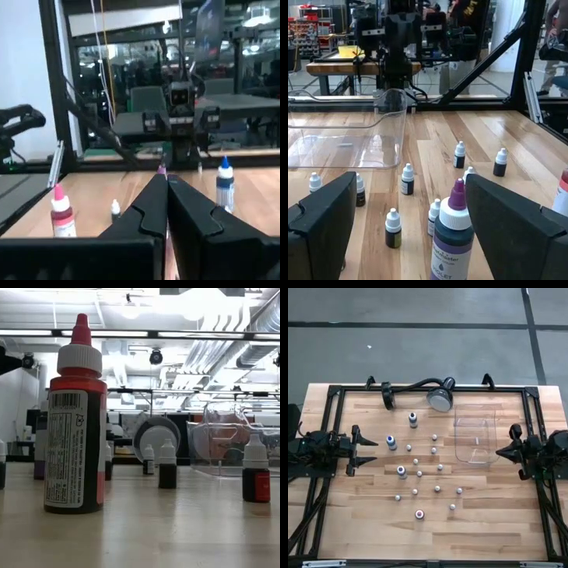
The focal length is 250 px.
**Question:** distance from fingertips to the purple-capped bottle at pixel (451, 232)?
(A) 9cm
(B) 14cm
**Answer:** (A)

